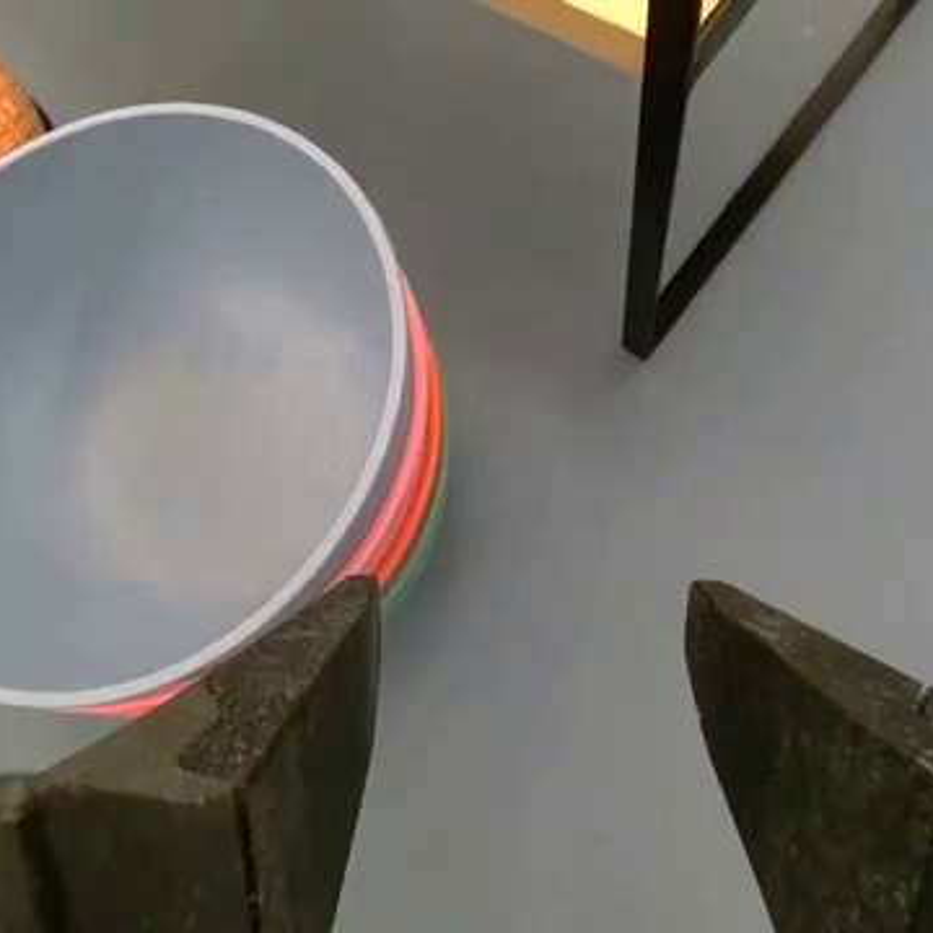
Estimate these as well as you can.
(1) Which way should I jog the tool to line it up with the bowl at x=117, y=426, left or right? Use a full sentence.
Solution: The lateral correction needed for the bowl at x=117, y=426 is to the left.
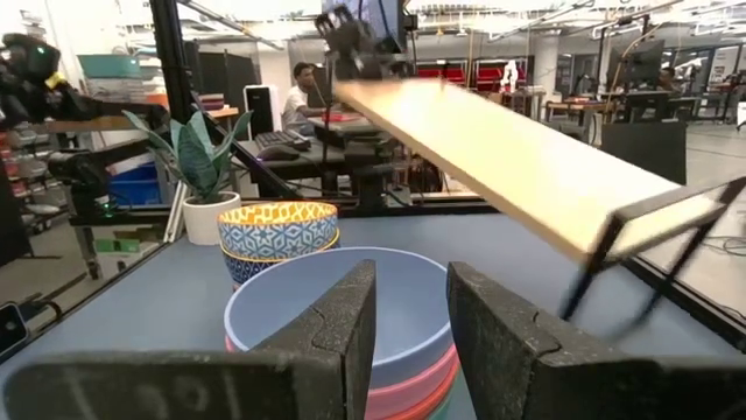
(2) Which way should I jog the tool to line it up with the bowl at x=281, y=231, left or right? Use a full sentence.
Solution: The lateral correction needed for the bowl at x=281, y=231 is to the left.
